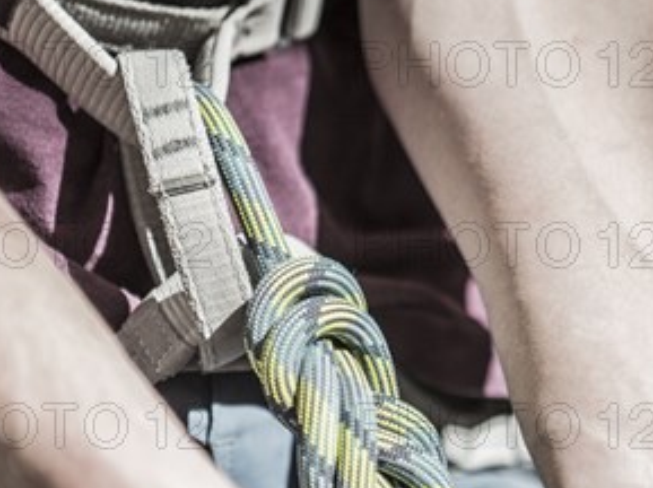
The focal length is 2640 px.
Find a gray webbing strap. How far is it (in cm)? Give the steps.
Location: (179, 211)
Opposite edges: (159, 50), (204, 364)
Size in the image = sqrt((204 - 159)**2 + (364 - 50)**2) = 317 px
True size ~ 10.5 cm
Depth = focal length * true size / size in the image = 2640 * 10.5 / 317 = 87.4 cm
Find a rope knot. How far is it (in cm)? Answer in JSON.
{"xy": [346, 412], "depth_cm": 80.9}
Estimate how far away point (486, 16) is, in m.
0.98
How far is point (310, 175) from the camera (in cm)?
101.6
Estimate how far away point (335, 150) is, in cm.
103.3
